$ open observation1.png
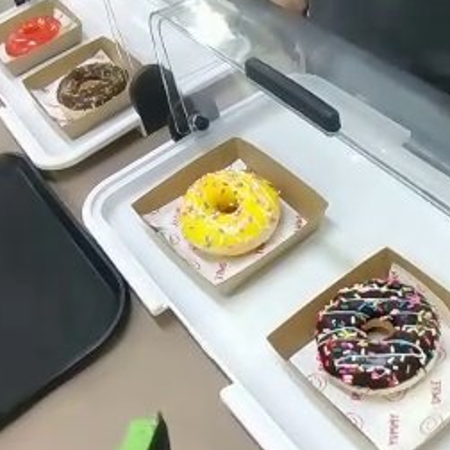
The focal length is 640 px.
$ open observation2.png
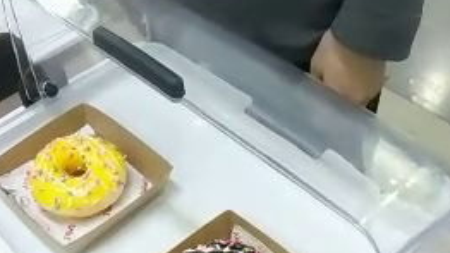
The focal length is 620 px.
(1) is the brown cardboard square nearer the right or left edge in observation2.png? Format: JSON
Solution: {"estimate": "left"}
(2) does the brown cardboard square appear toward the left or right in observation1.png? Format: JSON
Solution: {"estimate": "right"}
